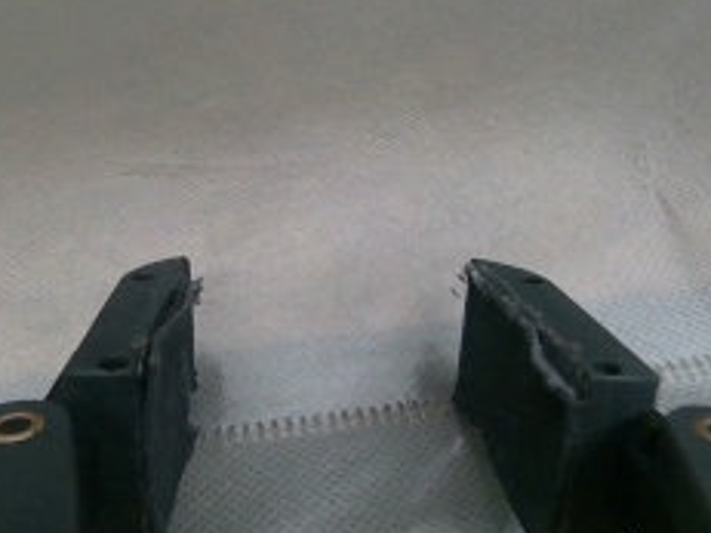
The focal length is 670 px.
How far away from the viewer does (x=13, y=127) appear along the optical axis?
131 mm

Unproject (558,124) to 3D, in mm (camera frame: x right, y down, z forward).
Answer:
(41, -29, 146)

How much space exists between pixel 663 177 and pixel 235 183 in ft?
0.278

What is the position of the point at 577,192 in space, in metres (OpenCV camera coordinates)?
(0.042, -0.014, 0.137)

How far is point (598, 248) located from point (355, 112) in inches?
2.15

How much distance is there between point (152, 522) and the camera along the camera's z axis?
2.72 inches

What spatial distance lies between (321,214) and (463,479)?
5.7 centimetres

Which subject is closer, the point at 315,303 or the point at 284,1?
the point at 315,303

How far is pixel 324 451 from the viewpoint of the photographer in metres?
0.102

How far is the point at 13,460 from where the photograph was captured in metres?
0.055

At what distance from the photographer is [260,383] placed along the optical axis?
0.104 metres

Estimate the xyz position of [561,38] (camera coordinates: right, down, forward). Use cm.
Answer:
(4.6, -5.2, 16.0)

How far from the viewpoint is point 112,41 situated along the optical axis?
14.7 cm

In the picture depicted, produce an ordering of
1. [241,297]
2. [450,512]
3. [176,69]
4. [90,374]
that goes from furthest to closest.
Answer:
[176,69], [241,297], [450,512], [90,374]

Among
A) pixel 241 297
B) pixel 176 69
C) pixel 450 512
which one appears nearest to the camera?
pixel 450 512

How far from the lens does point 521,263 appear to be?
0.390ft

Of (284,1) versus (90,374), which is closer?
(90,374)

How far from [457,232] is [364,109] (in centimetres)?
3.5

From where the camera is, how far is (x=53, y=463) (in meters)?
0.055

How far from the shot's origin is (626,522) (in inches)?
2.81

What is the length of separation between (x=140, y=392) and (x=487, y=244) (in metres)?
0.079

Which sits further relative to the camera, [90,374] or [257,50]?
[257,50]

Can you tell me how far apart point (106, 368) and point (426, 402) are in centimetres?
5.1
